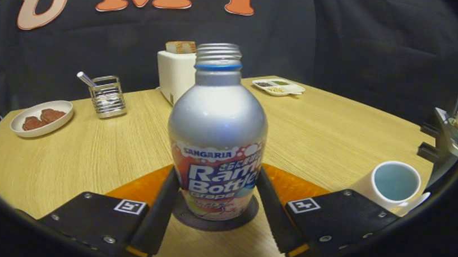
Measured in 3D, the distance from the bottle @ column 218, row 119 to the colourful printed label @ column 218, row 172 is 3.6 cm.
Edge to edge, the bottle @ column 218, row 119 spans 5.5 cm.
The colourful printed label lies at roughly 9.6 cm from the camera.
